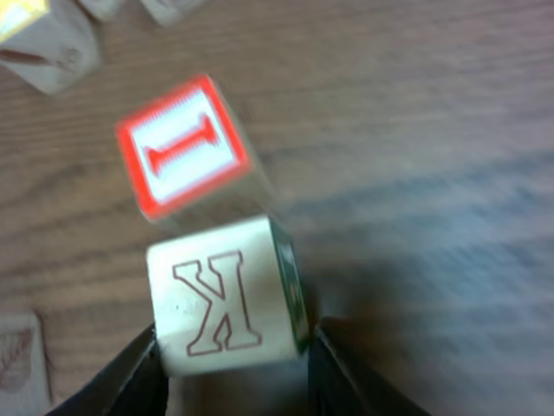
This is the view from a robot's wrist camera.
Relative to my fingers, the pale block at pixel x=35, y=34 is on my left.
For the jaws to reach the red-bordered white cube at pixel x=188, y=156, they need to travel 1 cm to the left, 4 cm up and 2 cm forward.
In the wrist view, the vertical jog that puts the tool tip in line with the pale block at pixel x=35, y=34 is 7 cm up.
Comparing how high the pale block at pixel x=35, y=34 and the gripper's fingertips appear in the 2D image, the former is higher.
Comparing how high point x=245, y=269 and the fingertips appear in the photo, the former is higher.
